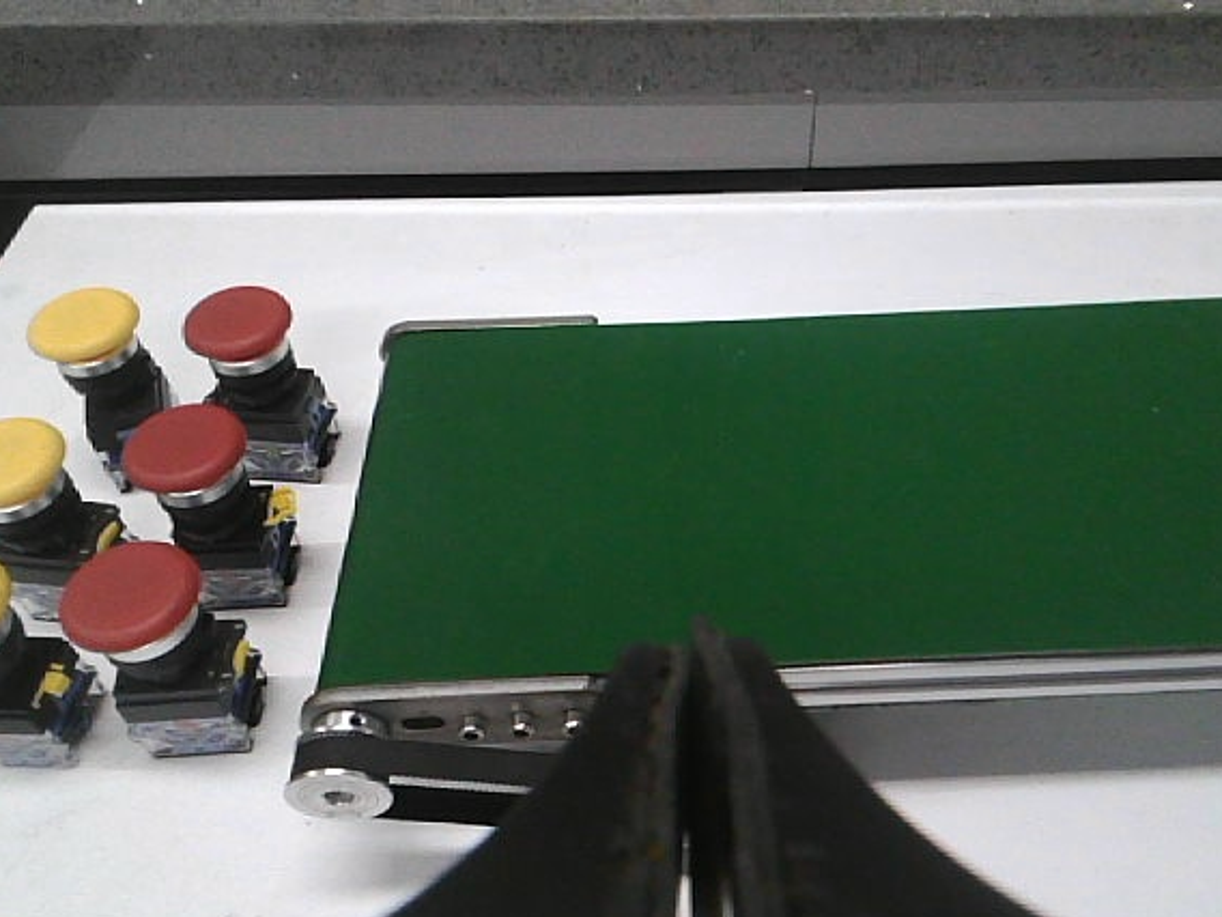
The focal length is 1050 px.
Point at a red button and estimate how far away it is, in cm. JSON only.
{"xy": [134, 593], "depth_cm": 30.6}
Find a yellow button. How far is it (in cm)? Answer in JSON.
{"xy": [87, 323], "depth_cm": 38.4}
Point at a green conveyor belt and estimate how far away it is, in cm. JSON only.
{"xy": [1081, 474], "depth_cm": 34.0}
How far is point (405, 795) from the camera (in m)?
0.292
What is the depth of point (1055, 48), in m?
0.513
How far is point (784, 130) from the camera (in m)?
0.551
